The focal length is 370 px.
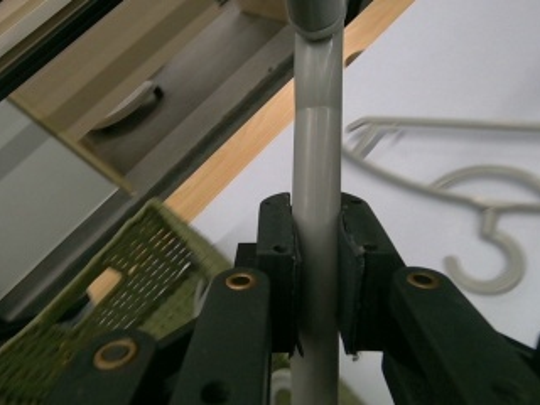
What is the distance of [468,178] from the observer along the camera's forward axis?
38.3cm

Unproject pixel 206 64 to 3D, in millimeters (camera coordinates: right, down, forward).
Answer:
(-321, -700, 1864)

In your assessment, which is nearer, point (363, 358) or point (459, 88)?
point (363, 358)

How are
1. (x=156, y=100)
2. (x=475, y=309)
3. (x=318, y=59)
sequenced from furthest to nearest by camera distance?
(x=156, y=100)
(x=318, y=59)
(x=475, y=309)

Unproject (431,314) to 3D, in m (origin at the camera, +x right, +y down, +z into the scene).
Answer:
(0.027, 0.019, 0.061)

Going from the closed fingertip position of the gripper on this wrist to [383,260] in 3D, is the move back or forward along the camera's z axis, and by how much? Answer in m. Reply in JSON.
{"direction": "back", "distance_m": 0.036}

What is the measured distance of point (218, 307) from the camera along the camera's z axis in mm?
65

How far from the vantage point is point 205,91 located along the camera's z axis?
1738 millimetres

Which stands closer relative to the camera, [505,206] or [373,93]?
[505,206]

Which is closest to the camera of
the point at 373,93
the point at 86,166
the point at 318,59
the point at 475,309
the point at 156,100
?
the point at 475,309

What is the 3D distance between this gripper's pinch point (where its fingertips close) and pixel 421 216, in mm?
306

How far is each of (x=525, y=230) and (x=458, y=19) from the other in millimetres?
341

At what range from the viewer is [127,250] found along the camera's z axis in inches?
15.28

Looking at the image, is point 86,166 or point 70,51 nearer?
point 70,51

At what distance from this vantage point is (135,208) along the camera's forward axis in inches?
59.02

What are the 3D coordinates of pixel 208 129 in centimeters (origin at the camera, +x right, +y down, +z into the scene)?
(-26.4, -31.5, 157.8)

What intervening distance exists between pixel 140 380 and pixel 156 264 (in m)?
0.390

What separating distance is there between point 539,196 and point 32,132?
1.382 meters

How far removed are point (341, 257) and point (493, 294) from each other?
11.65 inches

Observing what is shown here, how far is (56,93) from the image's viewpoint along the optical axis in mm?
1230

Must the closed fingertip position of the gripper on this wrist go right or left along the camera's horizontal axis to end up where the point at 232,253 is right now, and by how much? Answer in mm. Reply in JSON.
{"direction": "left", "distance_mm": 57}

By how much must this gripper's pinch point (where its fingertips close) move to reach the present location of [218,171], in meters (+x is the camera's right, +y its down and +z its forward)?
(-0.089, -0.055, 0.450)

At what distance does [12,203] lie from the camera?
127.5cm

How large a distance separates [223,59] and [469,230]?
1703 millimetres

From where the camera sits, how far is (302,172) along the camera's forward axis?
3.75 inches

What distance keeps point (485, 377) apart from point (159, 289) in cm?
43.5

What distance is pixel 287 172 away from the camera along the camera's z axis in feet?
1.588
